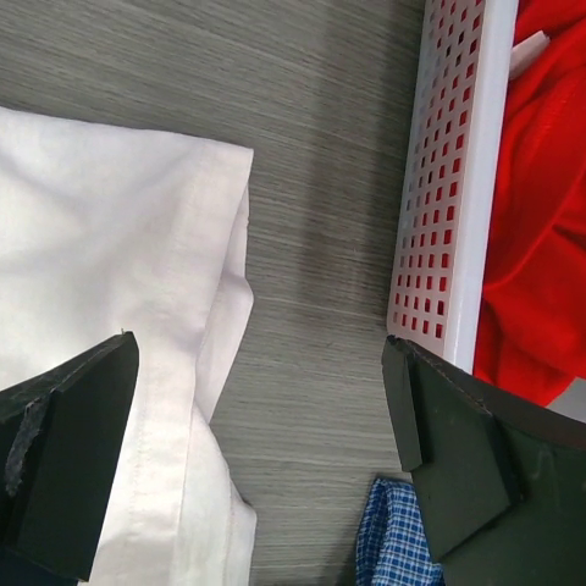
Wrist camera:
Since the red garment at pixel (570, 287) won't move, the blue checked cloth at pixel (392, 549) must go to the right in the image to meet it.
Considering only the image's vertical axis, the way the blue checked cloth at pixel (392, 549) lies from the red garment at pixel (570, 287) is down.
